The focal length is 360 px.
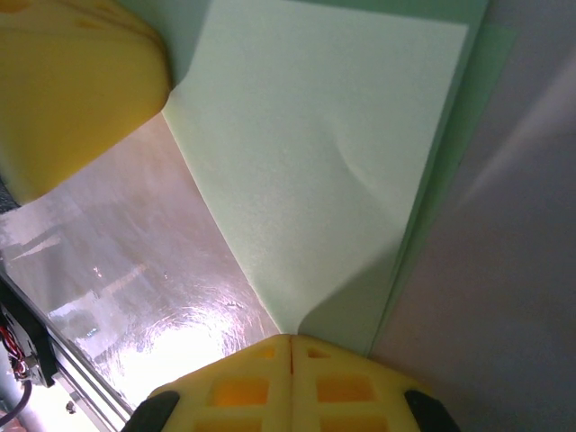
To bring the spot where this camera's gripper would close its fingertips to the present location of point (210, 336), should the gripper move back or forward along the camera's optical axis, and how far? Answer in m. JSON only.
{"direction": "forward", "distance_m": 0.025}

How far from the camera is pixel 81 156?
0.237ft

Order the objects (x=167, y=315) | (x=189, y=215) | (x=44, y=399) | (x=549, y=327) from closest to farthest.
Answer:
(x=549, y=327)
(x=189, y=215)
(x=167, y=315)
(x=44, y=399)

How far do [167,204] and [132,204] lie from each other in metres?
0.021

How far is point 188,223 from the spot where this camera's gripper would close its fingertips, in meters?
0.046

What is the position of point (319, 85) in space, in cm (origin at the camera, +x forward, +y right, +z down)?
(6.3, 0.6, -2.4)

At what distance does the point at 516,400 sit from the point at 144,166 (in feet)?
0.348

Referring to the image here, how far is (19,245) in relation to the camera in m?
0.227

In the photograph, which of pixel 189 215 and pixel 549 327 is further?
pixel 189 215

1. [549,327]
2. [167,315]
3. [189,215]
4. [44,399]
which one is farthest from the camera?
[44,399]

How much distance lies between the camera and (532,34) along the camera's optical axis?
44mm

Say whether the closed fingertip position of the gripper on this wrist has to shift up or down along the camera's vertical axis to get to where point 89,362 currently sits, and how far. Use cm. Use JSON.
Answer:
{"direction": "down", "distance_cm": 5.5}

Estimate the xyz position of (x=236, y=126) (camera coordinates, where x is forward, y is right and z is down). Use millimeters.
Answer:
(79, -12, -21)

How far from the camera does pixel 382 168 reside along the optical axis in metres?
0.062

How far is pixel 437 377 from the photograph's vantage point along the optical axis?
0.070m

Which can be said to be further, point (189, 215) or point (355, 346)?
point (189, 215)

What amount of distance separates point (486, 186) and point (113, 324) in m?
0.174

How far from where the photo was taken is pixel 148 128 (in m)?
0.099

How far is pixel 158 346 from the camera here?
14.8 cm

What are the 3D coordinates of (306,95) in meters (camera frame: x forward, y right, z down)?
(0.066, 0.003, -0.023)

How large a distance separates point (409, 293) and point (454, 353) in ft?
0.045

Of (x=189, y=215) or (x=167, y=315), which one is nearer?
(x=189, y=215)

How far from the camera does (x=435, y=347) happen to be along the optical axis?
6.8 centimetres

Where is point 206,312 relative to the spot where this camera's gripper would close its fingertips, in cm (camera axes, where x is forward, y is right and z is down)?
(2.1, -2.7, -0.5)

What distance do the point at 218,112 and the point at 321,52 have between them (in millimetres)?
30

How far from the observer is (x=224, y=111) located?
0.260 feet

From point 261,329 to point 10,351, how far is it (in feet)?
1.105
